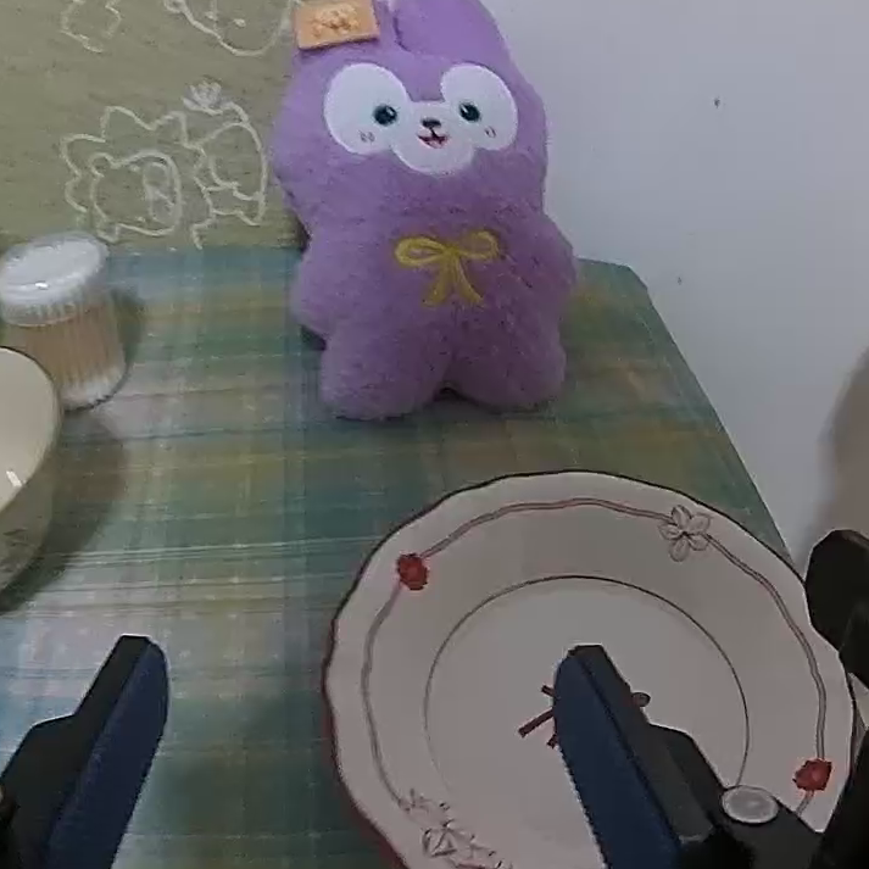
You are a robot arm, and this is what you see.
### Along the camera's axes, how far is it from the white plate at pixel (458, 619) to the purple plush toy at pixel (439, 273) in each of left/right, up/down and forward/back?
left: 0.0 cm, up: 13.7 cm, forward: 5.8 cm

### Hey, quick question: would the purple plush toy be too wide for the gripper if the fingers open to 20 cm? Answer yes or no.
no

